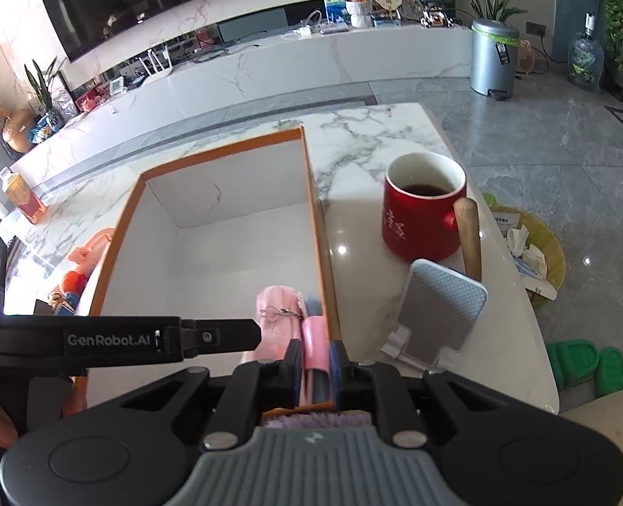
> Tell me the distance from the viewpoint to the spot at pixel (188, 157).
About 0.361 m from the camera.
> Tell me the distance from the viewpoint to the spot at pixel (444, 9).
About 1.315 m from the camera.
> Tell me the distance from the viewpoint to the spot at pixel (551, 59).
About 1.443 m from the camera.
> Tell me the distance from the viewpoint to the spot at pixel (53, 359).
About 0.096 m from the camera.
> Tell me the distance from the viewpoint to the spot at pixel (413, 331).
About 0.260 m from the camera.
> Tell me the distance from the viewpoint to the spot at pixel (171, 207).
About 0.412 m from the camera.
